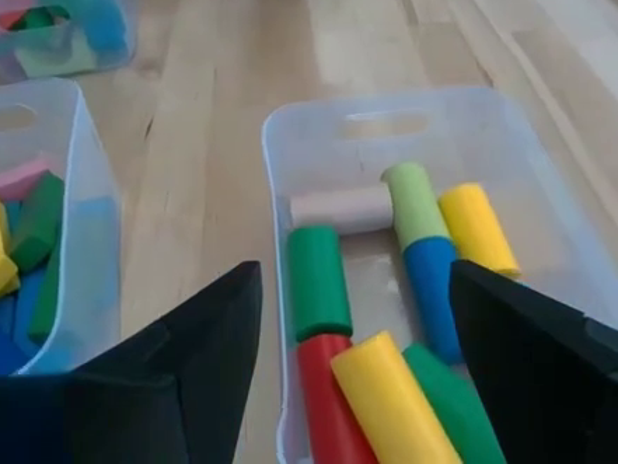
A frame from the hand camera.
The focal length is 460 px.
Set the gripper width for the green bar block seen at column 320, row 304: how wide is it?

3.0 cm

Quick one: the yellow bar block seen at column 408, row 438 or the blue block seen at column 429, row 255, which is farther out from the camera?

The blue block

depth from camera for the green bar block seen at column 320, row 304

23.2 cm

